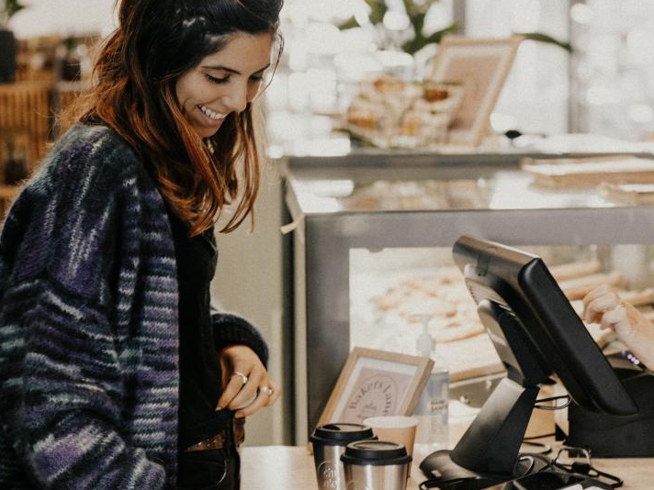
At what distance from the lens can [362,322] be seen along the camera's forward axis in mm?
2538

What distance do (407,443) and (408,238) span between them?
443mm

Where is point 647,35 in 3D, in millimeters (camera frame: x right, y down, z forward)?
(2454, -1613, 9964)

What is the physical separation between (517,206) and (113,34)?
0.84 metres

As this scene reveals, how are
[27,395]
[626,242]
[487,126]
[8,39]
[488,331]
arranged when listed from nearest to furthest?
1. [27,395]
2. [488,331]
3. [626,242]
4. [487,126]
5. [8,39]

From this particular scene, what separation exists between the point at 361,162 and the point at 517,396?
1.76m

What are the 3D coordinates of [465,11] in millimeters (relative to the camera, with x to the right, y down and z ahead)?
(983, -1661, 9323)

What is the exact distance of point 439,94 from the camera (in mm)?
3621

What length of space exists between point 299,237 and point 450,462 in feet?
2.02

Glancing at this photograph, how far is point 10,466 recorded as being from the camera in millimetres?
1821

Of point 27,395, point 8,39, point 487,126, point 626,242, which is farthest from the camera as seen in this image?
point 8,39

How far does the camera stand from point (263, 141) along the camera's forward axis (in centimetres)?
226

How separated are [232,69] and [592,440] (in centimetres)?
84

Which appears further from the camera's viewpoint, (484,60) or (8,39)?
(8,39)

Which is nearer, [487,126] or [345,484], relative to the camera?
[345,484]

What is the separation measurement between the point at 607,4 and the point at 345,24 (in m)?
6.76

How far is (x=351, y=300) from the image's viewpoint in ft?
7.86

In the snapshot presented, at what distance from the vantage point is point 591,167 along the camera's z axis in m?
2.90

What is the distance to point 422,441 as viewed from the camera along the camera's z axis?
90.4 inches

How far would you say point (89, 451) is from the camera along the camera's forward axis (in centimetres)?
166

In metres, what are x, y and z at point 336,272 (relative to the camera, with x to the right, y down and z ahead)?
(0.02, 0.05, 2.29)

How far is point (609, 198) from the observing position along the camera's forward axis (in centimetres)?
253

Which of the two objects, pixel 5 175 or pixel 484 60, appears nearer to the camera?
pixel 484 60
